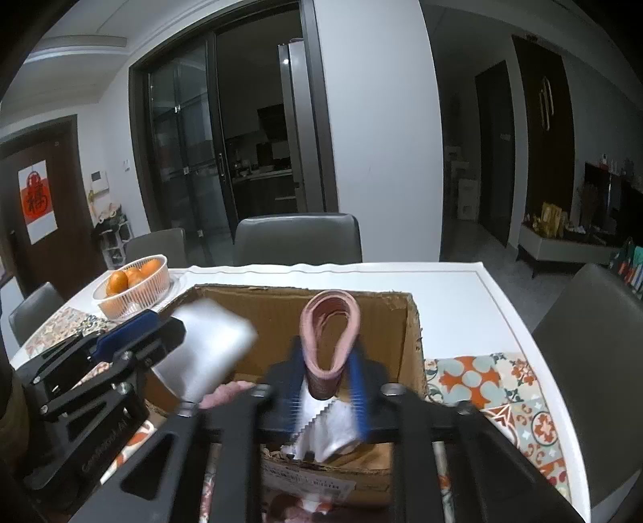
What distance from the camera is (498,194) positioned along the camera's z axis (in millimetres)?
2256

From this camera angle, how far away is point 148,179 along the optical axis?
1.515 m

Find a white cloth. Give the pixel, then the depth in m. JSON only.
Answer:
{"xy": [326, 427], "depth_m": 0.181}

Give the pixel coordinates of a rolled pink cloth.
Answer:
(330, 334)

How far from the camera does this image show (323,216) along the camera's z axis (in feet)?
2.023

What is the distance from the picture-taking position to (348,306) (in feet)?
0.424

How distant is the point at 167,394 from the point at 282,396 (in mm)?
197

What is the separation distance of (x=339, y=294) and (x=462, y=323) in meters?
0.320

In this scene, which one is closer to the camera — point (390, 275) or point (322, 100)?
point (390, 275)

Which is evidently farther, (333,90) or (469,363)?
(333,90)

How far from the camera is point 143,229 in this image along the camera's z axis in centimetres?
167.2

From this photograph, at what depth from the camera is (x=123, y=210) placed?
5.306 feet

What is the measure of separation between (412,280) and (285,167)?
126.51 inches

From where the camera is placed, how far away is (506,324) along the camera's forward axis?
1.089 feet

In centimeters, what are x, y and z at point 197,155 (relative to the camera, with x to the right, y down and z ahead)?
(-89.6, -85.5, 141.9)

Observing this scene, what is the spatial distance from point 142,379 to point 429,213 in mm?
1392

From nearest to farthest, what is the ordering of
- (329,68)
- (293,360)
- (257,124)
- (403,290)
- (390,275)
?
(293,360)
(403,290)
(390,275)
(329,68)
(257,124)

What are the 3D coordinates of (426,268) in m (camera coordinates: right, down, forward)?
(0.229, -0.019, 0.527)

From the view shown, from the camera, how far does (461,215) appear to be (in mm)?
2956
